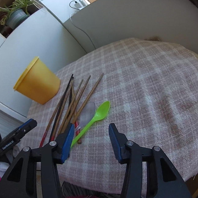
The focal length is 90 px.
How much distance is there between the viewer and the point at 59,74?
1.187 ft

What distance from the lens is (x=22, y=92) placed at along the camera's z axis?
268 millimetres

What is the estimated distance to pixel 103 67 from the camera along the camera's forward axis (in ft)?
0.728

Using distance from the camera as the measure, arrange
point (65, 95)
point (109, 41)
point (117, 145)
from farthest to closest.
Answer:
point (109, 41) > point (65, 95) > point (117, 145)

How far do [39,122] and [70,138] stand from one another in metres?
0.234

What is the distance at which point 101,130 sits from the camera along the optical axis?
14.2 cm

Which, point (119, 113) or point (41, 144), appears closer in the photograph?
point (119, 113)

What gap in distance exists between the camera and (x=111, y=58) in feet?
0.748

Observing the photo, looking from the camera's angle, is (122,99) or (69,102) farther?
(69,102)

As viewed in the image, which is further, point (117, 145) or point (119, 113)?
point (119, 113)

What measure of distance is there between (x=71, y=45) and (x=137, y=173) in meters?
0.701

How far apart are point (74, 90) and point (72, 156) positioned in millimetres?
159

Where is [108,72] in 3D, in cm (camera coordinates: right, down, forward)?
(2.0, -5.9, 20.4)

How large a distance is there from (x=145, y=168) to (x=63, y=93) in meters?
0.260

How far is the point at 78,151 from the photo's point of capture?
0.139m

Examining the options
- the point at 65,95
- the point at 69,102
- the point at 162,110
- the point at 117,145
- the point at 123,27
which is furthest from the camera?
the point at 123,27

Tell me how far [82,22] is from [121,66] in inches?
14.61

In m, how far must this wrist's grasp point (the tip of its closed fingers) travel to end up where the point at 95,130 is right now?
0.022

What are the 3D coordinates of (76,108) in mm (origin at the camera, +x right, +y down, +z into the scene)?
(-49, 20, 196)

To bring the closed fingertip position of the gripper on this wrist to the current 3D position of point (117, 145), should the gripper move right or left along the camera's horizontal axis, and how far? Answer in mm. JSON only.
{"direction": "right", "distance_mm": 25}

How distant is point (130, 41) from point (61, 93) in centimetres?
25.9

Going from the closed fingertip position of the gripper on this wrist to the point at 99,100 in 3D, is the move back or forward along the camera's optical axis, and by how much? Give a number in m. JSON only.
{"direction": "forward", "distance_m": 0.044}

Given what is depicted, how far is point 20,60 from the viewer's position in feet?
1.202

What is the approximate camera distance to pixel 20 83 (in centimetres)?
23.2

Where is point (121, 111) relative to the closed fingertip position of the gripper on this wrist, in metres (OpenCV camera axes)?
(0.043, -0.020, 0.012)

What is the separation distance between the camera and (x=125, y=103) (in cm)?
14.3

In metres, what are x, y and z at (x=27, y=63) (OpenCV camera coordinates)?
(-0.420, -0.213, 0.407)
